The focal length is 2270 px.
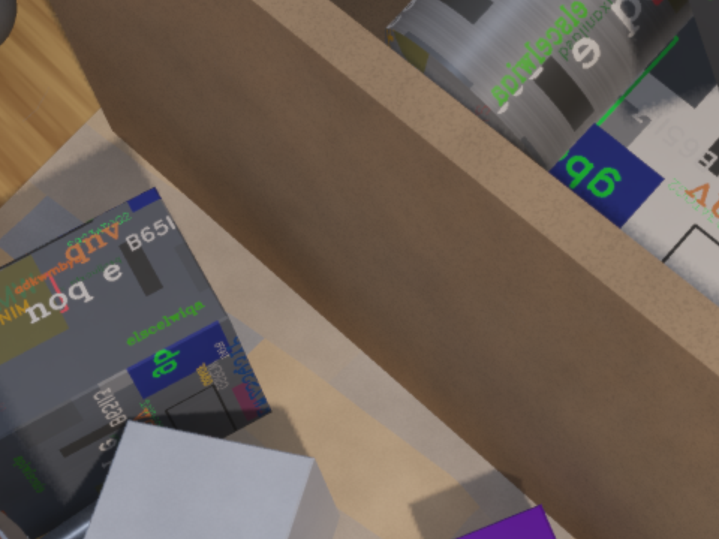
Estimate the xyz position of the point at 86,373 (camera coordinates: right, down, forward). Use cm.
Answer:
(-8.9, 3.4, 74.5)

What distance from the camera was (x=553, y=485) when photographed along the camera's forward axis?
2.417 ft

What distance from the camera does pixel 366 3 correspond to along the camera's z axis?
0.89 metres

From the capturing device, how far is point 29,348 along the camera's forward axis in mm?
754

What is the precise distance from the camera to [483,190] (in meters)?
0.58

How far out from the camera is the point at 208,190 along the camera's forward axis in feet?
2.71

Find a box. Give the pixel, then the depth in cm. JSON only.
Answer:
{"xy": [68, 363], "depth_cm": 74.8}

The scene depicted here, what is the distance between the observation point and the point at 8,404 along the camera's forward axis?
744 mm

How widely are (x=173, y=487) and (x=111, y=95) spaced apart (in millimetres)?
167

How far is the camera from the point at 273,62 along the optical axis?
0.65m

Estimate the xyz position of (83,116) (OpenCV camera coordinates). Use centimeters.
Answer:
(-10.8, -6.0, 88.9)

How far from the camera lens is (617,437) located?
64.2cm

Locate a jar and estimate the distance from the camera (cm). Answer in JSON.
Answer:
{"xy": [544, 24], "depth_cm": 65.8}
